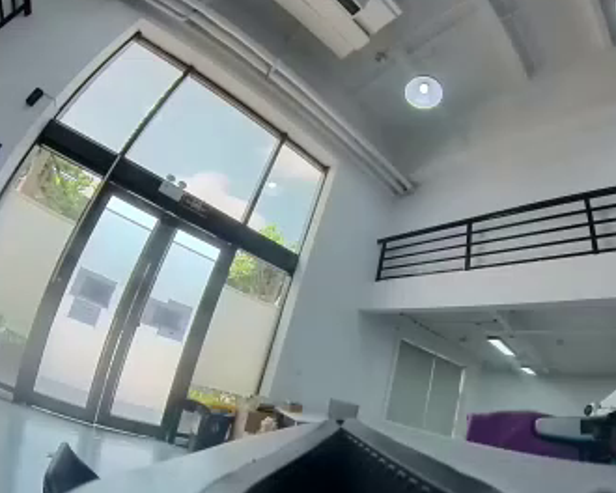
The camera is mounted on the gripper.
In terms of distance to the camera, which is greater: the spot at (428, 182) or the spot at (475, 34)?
The spot at (428, 182)
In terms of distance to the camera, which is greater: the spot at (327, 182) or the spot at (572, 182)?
The spot at (327, 182)
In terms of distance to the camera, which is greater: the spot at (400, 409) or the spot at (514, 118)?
The spot at (400, 409)
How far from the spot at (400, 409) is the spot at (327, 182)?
13.6ft
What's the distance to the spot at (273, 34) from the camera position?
12.9ft
